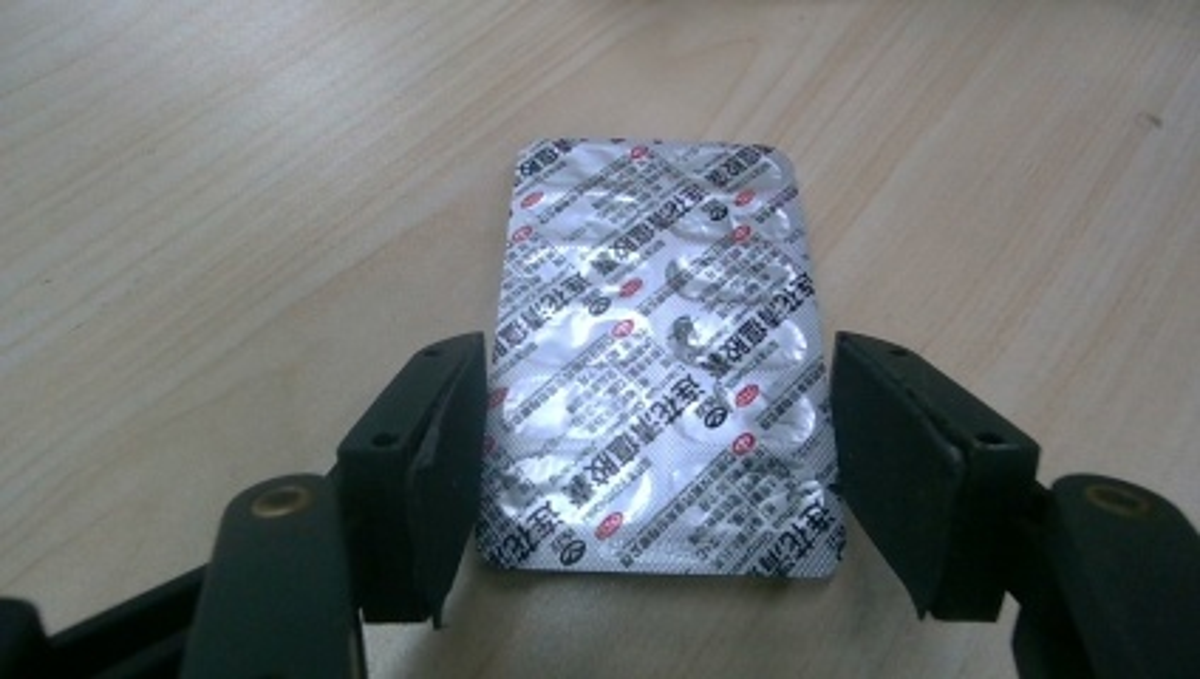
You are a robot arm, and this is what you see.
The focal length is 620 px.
### The silver blister pack — how wide is it in reality? Give it in inches. Answer in JSON.
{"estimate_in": 2.0}

### Quick one: depth of the silver blister pack? Give it in inches. Answer in JSON.
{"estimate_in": 3.4}

